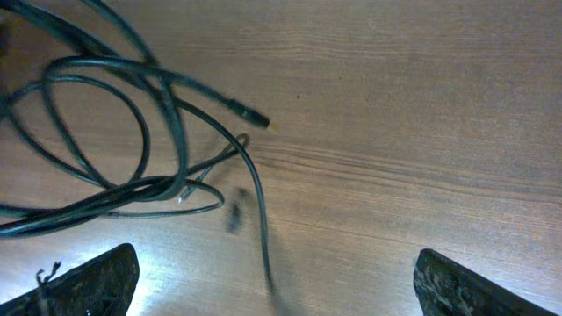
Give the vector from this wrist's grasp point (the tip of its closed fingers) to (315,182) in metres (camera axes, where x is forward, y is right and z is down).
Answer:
(0.297, 0.051, -0.001)

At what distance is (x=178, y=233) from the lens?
42.9 centimetres

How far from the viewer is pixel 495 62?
359 millimetres

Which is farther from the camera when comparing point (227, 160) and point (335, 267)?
point (227, 160)

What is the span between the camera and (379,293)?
0.356m

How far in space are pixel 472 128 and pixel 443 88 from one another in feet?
0.206

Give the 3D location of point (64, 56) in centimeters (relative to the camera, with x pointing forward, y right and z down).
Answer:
(52.6, -39.9, -18.8)

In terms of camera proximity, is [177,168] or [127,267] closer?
[127,267]

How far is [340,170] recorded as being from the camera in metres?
0.386

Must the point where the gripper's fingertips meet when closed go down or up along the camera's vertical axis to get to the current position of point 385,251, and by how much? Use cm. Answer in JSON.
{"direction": "down", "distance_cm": 8.5}

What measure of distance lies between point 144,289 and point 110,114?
0.292 meters

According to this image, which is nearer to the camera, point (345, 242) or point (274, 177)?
point (345, 242)

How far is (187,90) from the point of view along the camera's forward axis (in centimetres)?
45.7

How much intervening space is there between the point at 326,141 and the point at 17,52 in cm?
62.9

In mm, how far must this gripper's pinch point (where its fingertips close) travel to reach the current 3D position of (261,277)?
326

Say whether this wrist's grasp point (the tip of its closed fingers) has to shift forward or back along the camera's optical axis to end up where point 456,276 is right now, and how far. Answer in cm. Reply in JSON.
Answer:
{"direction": "back", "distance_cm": 2.1}

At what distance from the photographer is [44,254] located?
480 mm

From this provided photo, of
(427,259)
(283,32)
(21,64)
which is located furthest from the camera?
(21,64)

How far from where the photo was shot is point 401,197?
1.195ft

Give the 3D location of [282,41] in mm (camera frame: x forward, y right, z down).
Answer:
(430, 6, -175)

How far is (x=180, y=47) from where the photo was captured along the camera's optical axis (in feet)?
1.544

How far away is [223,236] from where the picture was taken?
412 millimetres

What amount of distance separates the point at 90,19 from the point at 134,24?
10.0 cm

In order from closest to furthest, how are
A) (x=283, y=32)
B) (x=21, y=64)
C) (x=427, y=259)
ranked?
1. (x=427, y=259)
2. (x=283, y=32)
3. (x=21, y=64)

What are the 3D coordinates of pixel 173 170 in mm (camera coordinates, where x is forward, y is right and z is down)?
(444, -164, 21)

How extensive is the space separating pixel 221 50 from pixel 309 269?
0.354 meters

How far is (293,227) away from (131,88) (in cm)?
35.8
